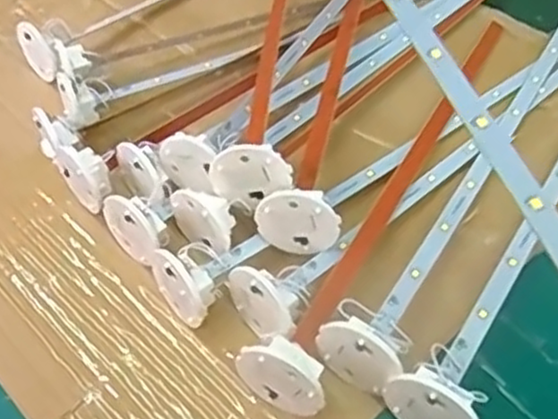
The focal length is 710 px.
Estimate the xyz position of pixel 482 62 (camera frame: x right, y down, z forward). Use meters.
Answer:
(0.122, -0.088, 0.430)

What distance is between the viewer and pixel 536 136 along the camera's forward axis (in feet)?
1.28

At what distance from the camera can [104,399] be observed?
1.022ft

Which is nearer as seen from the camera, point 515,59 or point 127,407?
point 127,407

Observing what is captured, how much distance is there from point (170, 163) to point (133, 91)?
3.58 inches

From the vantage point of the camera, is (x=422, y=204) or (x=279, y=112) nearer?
(x=422, y=204)

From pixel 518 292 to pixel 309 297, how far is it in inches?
3.78

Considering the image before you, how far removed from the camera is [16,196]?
0.40 metres

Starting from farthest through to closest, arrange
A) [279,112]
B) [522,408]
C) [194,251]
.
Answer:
[279,112] → [194,251] → [522,408]

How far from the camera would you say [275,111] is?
0.41 meters

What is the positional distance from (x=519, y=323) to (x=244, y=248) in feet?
0.42

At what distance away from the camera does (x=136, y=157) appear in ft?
1.18

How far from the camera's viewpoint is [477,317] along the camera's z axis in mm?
306

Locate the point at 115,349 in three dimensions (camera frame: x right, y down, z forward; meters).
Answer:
(-0.075, 0.064, 0.325)

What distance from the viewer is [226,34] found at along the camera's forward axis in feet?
1.52

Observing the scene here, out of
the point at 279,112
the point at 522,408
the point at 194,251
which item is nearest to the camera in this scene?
the point at 522,408

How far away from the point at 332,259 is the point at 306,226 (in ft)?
0.07

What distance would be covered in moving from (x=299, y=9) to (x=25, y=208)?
0.726ft

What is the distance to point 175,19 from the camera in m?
0.49

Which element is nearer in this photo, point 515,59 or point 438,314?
point 438,314

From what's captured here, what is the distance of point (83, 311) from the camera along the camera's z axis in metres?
0.34

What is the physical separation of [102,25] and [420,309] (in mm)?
293

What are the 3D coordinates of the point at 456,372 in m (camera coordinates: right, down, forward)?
(0.071, 0.065, 0.287)
